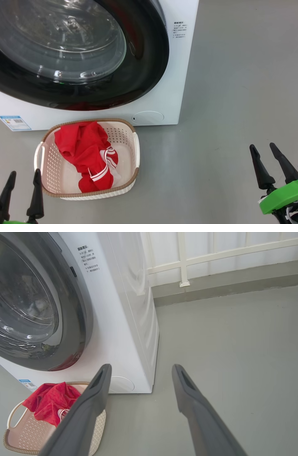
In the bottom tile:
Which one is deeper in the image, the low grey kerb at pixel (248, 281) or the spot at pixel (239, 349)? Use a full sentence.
Of the spot at pixel (239, 349) and the low grey kerb at pixel (248, 281), the one sitting further away is the low grey kerb at pixel (248, 281).
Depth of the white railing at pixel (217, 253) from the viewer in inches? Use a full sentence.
The white railing at pixel (217, 253) sits 36.3 inches from the camera.
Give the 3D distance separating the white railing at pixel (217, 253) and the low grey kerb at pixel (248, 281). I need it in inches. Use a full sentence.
The low grey kerb at pixel (248, 281) lies at a distance from the white railing at pixel (217, 253) of about 9.6 inches.
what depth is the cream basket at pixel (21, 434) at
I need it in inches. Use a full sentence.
Seen from the camera, the cream basket at pixel (21, 434) lies at a depth of 17.3 inches.
